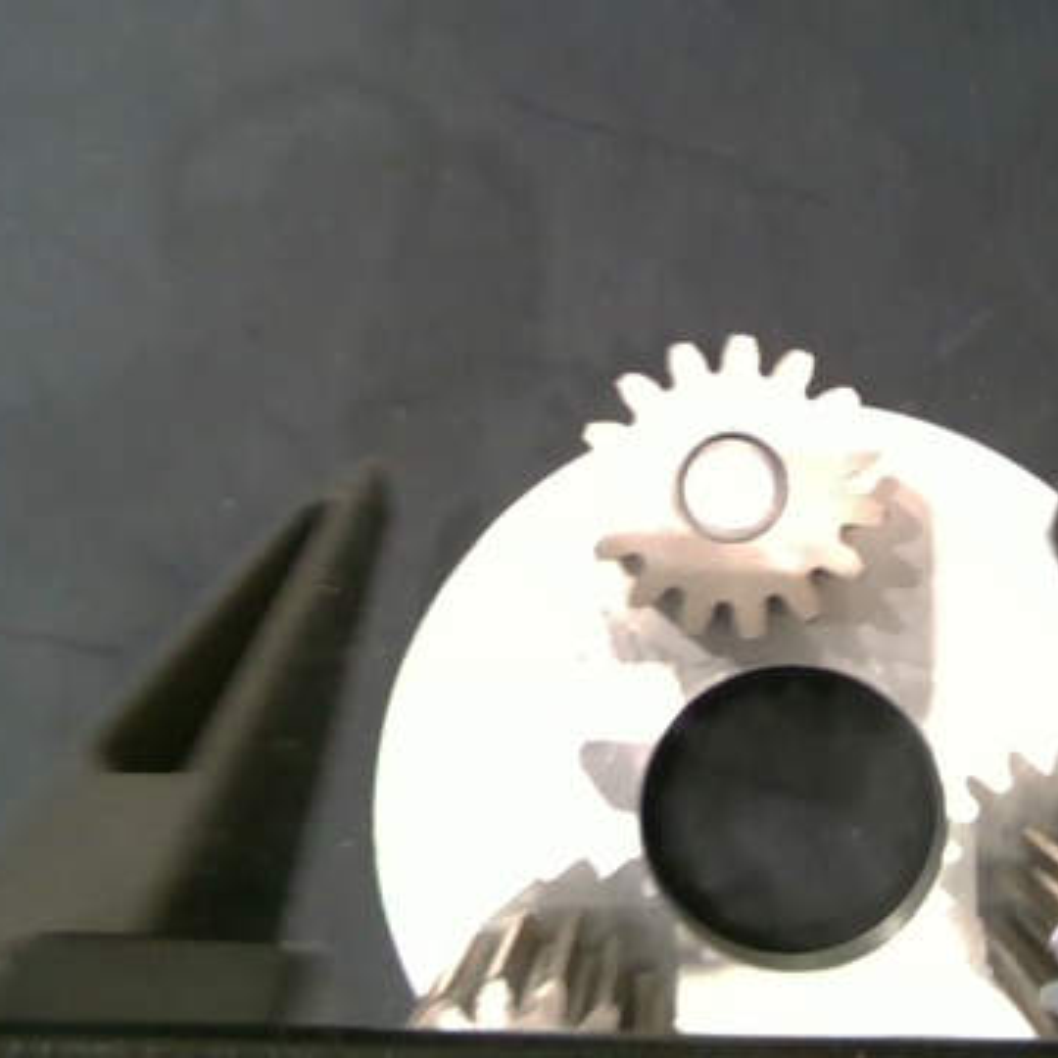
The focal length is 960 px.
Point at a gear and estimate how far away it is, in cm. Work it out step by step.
Location: (730, 468)
Opposite edges: (723, 358), (751, 635)
Size in the image = sqrt((751 - 723)**2 + (635 - 358)**2) = 278 px
Real size ~ 4.4 cm
Depth = focal length * real size / size in the image = 960 * 4.4 / 278 = 15.2 cm
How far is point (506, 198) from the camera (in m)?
0.169
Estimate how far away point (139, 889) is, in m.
0.068
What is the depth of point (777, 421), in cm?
14.9
